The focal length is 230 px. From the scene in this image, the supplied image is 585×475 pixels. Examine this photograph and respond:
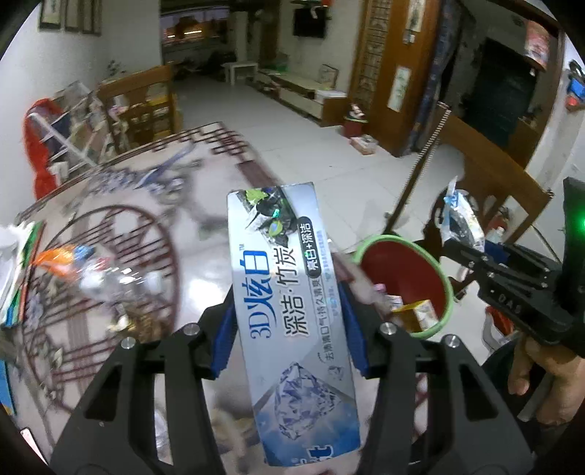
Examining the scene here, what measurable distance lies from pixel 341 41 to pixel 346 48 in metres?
0.132

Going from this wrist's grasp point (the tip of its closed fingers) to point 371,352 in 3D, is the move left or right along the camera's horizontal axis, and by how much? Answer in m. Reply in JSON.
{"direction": "right", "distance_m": 0.029}

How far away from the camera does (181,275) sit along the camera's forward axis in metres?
0.303

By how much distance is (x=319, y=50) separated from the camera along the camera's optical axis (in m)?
2.292

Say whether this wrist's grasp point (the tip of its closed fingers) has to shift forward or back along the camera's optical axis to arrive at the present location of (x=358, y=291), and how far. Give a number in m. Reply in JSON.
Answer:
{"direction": "forward", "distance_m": 0.178}

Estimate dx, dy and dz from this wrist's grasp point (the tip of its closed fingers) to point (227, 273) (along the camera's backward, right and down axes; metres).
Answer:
(-0.183, -0.091, 0.030)

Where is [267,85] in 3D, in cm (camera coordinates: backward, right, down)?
(-305.2, -38.2, -228.4)

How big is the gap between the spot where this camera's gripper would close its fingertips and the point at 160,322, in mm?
222

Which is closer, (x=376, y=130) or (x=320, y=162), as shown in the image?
(x=320, y=162)

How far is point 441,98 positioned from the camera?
74.69 inches

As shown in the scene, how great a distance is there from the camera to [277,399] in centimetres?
7.5

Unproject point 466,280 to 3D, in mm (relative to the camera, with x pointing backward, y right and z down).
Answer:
(-520, 536, 156)

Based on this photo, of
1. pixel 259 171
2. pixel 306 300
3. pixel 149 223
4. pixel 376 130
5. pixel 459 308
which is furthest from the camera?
pixel 376 130

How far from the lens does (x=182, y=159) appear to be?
1.646 ft

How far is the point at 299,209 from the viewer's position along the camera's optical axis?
0.113 m

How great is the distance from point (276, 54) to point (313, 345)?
4.274 m

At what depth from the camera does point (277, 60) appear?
9.958 ft

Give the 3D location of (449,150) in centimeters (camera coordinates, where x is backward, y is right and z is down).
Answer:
(-261.0, 238.2, -117.5)

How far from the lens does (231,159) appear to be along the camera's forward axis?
50.5 centimetres

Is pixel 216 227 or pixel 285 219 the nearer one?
pixel 285 219

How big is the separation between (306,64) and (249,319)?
3513mm

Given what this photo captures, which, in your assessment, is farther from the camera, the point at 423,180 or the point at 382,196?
the point at 423,180

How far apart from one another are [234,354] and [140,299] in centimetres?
16.3

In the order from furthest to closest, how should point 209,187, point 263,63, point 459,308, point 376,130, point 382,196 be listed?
point 263,63, point 376,130, point 382,196, point 459,308, point 209,187

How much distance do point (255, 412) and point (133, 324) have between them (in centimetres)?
25.2

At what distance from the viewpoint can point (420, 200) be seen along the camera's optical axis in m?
1.697

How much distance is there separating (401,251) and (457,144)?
350mm
